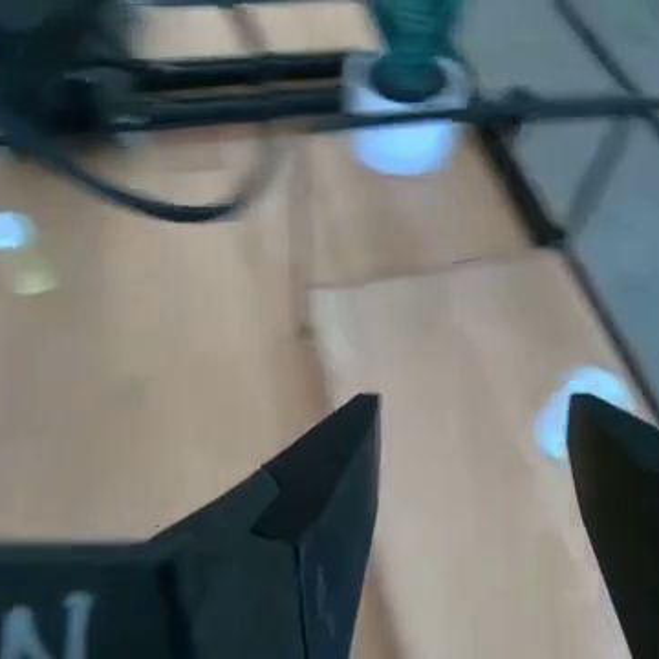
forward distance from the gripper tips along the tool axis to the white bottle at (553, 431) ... 21.3 cm
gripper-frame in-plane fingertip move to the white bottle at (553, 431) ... right by 6.9 cm, then down by 12.7 cm
